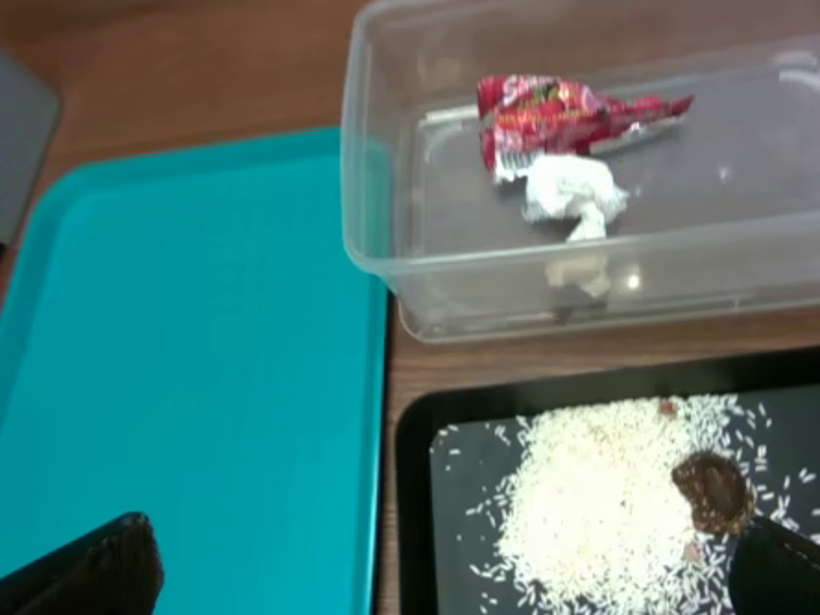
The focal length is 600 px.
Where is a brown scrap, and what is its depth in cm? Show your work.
Position in the image: (711, 488)
Edge pixels: (691, 505), (744, 479)
Span in pixels = √((744 - 691)² + (505 - 479)²) = 59 px
Physical span ≈ 2.9 cm
Distance from the camera = focal length · physical span / span in pixels = 600 · 2.9 / 59 = 29.5 cm
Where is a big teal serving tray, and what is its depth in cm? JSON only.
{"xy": [170, 366], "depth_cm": 41.5}
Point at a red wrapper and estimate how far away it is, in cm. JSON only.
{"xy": [567, 119], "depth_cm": 38.0}
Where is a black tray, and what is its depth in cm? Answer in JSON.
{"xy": [420, 534], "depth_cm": 33.1}
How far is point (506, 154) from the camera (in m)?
0.394
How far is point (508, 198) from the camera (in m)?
0.405
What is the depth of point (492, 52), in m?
0.389
